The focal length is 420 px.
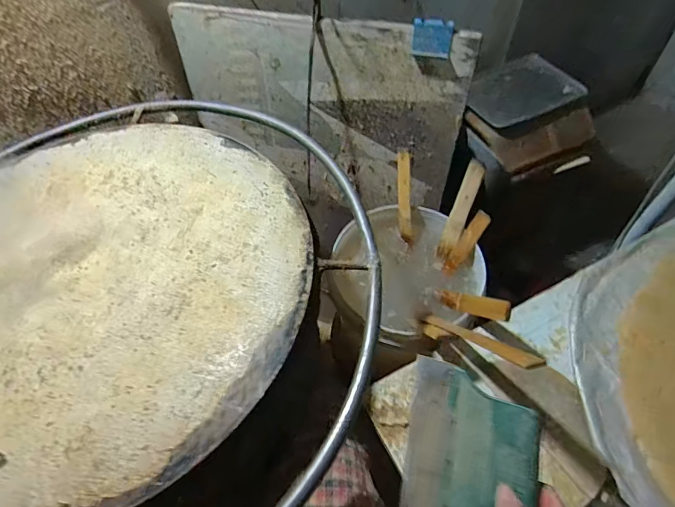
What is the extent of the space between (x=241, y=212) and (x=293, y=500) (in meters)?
0.39

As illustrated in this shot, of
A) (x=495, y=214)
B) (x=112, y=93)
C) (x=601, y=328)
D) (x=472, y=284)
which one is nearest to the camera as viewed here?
(x=601, y=328)

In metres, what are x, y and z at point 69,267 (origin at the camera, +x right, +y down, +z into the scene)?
(-0.378, 0.020, 0.572)

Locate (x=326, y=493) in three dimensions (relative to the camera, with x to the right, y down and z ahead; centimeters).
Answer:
(-1.4, 28.4, 48.6)

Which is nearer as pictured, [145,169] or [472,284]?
[145,169]

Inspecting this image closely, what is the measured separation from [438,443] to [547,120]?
3.408ft

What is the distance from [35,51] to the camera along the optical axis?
0.79 metres

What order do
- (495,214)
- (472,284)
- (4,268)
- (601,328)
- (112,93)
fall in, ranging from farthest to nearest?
(495,214), (112,93), (472,284), (601,328), (4,268)

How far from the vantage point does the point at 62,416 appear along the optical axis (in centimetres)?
45.3

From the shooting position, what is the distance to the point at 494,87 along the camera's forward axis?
1.29 m

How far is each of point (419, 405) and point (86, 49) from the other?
909 mm

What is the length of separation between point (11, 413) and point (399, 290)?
1.989ft

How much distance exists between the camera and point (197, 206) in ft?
2.08

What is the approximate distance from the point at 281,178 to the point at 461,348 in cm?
40.4

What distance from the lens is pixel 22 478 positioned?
416mm

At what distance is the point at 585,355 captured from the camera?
0.64m

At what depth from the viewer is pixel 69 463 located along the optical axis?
42.3cm

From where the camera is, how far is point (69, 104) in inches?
34.73

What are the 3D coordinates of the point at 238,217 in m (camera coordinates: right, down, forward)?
(-0.149, -0.053, 0.618)

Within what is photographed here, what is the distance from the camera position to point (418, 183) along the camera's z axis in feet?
3.12

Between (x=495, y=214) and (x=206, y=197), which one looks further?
(x=495, y=214)

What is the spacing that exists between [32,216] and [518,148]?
1134 mm

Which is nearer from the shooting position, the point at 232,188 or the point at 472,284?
the point at 232,188
